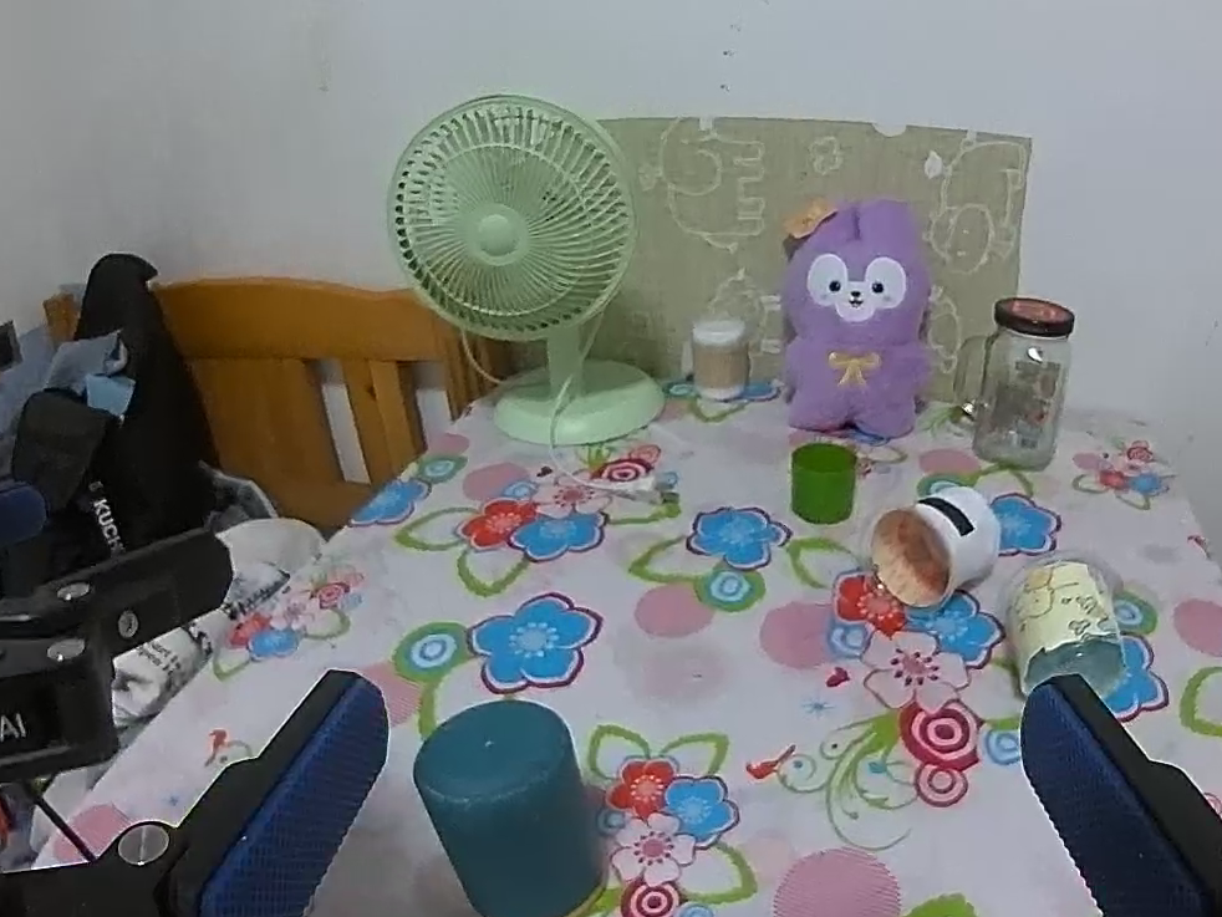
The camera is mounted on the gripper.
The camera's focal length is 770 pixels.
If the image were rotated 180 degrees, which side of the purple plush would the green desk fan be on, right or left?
right
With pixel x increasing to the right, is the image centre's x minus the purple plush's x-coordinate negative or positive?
negative
